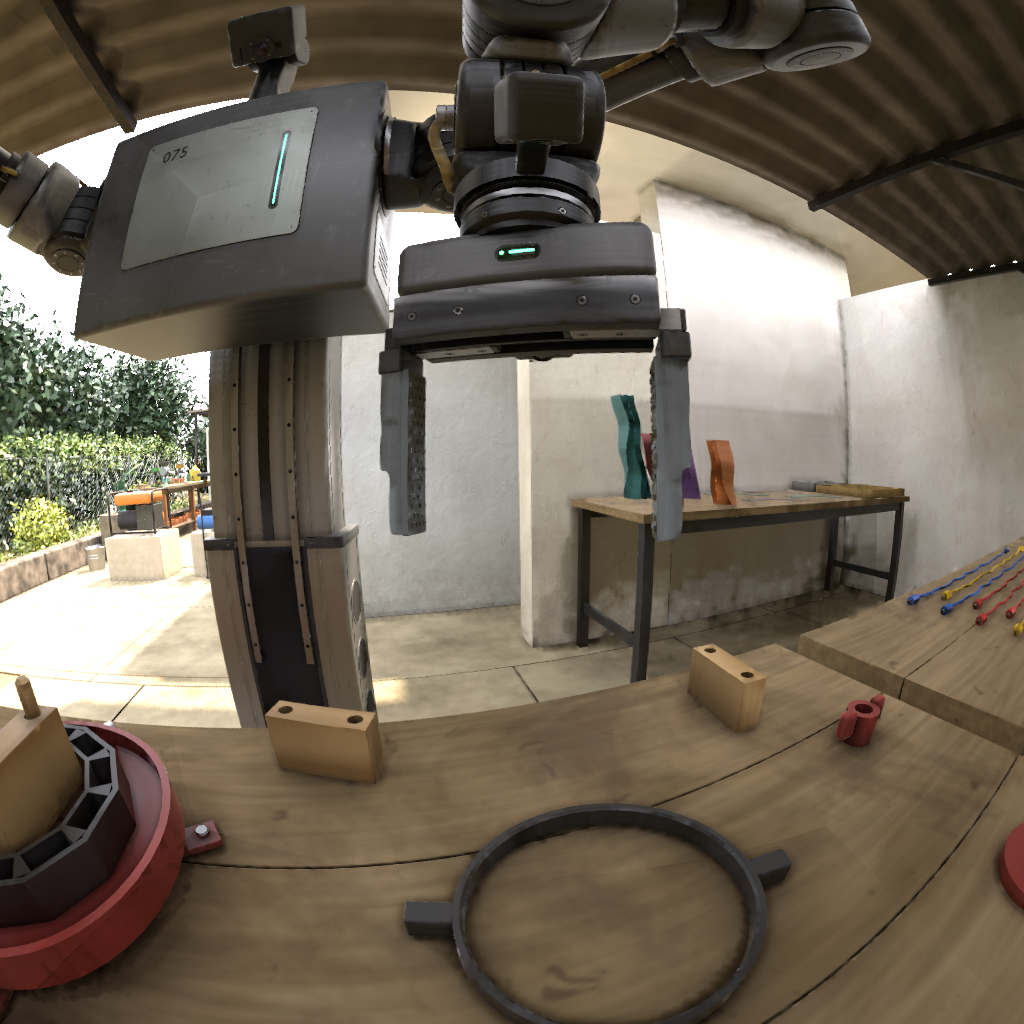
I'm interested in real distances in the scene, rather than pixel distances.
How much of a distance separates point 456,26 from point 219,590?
1510 mm

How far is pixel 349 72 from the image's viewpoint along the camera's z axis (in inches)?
35.59

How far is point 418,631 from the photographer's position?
261.7 cm

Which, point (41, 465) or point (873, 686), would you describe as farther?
point (41, 465)

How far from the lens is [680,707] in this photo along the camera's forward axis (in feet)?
1.225

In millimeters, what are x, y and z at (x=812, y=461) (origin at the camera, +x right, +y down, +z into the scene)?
(2152, -362, 2839)

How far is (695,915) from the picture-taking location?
0.519 ft

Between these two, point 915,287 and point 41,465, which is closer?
point 915,287

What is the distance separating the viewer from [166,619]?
2530mm

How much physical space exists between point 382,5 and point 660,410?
57.12 inches

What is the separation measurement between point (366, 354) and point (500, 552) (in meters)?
1.524

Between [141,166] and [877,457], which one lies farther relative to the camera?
[877,457]

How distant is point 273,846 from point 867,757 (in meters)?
0.419

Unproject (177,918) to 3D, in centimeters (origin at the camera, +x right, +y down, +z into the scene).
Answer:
(-17.4, 21.1, 12.8)

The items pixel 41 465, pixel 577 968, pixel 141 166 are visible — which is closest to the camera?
pixel 577 968

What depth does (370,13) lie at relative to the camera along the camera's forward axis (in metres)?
0.693

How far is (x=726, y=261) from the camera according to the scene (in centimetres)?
246.5

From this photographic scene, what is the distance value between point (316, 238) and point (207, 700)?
204.4 cm

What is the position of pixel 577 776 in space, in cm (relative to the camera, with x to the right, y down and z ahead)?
(4.6, 18.7, 29.1)

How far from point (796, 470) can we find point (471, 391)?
7.452ft

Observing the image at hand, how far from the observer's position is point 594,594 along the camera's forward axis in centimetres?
243.3

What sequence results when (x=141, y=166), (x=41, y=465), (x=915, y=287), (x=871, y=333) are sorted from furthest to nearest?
(x=41, y=465) > (x=871, y=333) > (x=915, y=287) > (x=141, y=166)

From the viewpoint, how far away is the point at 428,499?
2857 mm
